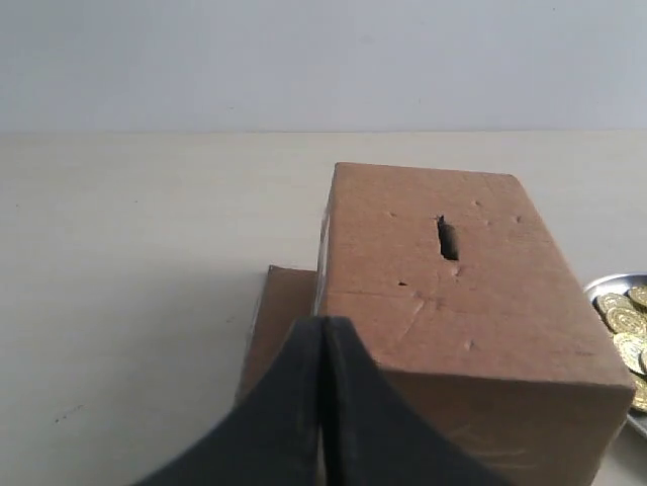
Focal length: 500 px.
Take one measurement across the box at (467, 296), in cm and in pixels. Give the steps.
True span ~ 22.6 cm
Endpoints: (337, 166), (611, 439)
Span in pixels = sqrt((611 - 337)**2 + (439 - 166)**2) = 387 px
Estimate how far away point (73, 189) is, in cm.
52.1
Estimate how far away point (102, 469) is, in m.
0.277
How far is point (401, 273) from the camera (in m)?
0.263
